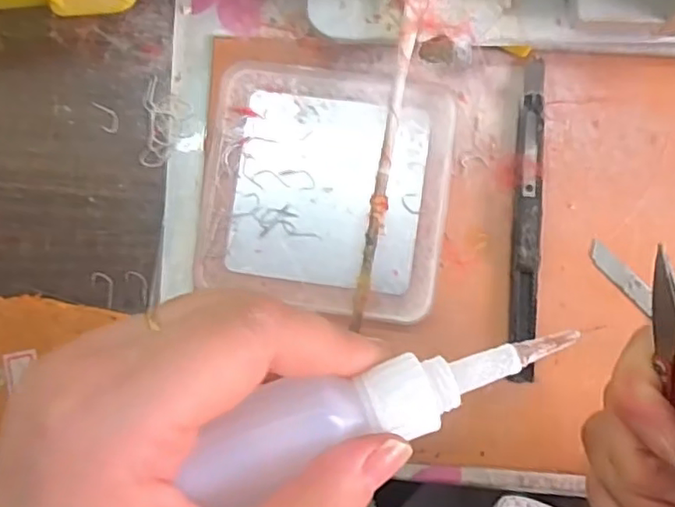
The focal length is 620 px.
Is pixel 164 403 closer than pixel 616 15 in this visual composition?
Yes

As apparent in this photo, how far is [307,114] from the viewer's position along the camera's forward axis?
0.282m

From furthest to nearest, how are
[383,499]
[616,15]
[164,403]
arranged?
[383,499] > [616,15] > [164,403]

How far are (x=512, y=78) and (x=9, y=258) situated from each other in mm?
245

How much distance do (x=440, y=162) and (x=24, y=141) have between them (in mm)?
197

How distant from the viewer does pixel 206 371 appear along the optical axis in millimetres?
133

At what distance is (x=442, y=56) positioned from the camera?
261mm

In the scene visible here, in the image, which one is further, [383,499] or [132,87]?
[383,499]

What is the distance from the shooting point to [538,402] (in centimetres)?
26.8

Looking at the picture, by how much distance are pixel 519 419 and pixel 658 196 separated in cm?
11.6

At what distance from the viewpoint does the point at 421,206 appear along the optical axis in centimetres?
27.7

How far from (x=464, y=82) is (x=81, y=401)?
0.219 metres

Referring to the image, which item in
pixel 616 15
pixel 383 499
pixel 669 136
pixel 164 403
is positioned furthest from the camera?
pixel 383 499

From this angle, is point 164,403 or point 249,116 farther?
point 249,116

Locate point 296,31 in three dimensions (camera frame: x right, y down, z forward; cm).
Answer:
(-1.9, -10.3, 28.7)

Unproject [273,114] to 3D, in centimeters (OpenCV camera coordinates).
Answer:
(-2.9, -6.4, 28.3)

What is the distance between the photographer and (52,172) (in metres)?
0.292

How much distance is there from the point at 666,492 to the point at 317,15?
221 mm

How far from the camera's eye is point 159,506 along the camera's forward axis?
0.434ft

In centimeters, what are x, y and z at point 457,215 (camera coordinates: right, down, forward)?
(5.4, -1.7, 27.7)

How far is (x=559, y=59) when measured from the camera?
0.281 m

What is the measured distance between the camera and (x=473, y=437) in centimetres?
26.9

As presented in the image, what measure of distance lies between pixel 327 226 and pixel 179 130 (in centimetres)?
8.4
